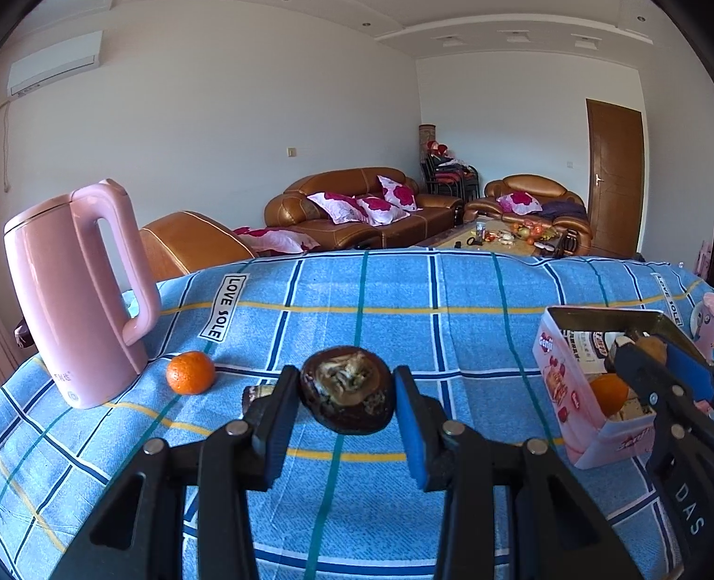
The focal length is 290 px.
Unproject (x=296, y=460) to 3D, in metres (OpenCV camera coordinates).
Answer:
(-0.040, 0.115, 0.166)

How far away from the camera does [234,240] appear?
99.9 cm

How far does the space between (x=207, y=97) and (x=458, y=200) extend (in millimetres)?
2911

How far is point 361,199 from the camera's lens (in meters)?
2.510

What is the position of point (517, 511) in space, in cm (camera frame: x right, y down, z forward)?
(4.3, 5.7, 5.0)

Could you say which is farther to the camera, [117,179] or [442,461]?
[117,179]

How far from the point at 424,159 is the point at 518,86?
1920mm

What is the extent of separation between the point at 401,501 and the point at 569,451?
0.417 feet

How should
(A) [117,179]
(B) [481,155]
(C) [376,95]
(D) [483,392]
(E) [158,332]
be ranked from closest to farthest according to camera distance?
1. (D) [483,392]
2. (E) [158,332]
3. (A) [117,179]
4. (C) [376,95]
5. (B) [481,155]

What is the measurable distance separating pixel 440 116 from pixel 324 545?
4.797 meters

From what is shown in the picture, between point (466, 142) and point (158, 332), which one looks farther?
point (466, 142)

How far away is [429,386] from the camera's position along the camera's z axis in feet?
0.726

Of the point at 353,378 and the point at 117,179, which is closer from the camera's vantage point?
the point at 353,378

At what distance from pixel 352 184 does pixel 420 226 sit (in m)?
0.816

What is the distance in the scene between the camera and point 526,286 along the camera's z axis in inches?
11.34

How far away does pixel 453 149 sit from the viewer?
3.829 meters

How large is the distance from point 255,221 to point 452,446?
2.567 meters

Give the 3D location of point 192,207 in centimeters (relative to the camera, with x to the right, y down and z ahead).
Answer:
(-126.7, -65.2, 189.8)

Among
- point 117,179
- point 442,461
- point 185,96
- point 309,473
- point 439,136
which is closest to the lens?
point 442,461

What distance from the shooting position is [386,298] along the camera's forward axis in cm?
30.3

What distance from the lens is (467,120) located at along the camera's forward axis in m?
3.506

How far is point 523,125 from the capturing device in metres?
3.032

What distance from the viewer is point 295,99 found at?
2.312m
